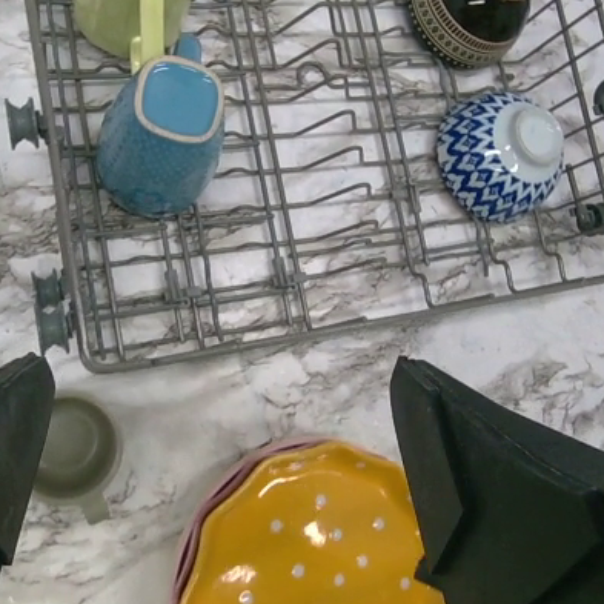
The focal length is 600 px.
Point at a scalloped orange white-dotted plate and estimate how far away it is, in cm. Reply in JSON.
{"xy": [306, 561], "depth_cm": 38.9}
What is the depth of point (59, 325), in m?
0.32
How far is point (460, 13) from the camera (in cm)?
49.8
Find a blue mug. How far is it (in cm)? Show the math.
Position in the image: (162, 134)
Endpoints: (118, 94), (217, 163)
Span in the image = √((217 - 118)² + (163 - 94)²) = 121 px
Actual span ≈ 6.9 cm
Distance = focal length · actual span / span in the image = 600 · 6.9 / 121 = 34.2 cm
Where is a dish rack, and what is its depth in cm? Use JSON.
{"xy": [326, 228], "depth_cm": 48.4}
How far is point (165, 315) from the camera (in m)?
0.43
